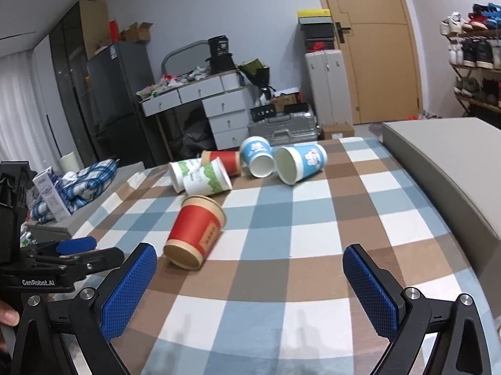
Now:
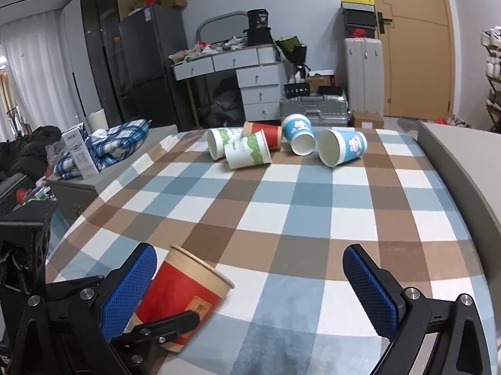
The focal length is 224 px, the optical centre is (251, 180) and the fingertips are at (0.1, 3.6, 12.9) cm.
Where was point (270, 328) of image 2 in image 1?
[230, 356]
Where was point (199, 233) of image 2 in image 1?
[161, 267]
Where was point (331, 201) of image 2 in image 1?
[292, 219]
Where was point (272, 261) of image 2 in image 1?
[230, 288]
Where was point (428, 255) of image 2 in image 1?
[402, 260]
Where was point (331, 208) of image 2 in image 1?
[291, 226]
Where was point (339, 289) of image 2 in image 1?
[300, 310]
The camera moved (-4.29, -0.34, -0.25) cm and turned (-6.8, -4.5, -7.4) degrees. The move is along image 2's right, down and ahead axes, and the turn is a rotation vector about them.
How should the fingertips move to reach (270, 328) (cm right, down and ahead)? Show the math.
In image 1: (230, 356)
Lens distortion: too large to triangulate
Depth by eye ≈ 17.7 cm
Right of the camera ≈ 1.8 cm
Down from the camera ≈ 14.0 cm
Offset = (right, down, depth) − fingertips = (1.8, 14.0, 17.7) − (0.1, 3.6, 12.9) = (1.7, 10.4, 4.8) cm
Between the fingers? no
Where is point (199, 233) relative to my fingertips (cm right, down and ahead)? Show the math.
In image 1: (161, 267)
Lens distortion: too large to triangulate
Depth by eye ≈ 30.8 cm
Right of the camera ≈ -7.3 cm
Down from the camera ≈ 7.6 cm
Offset = (right, down, depth) − fingertips = (-7.3, 7.6, 30.8) − (0.1, 3.6, 12.9) = (-7.4, 4.0, 17.9) cm
Between the fingers? no
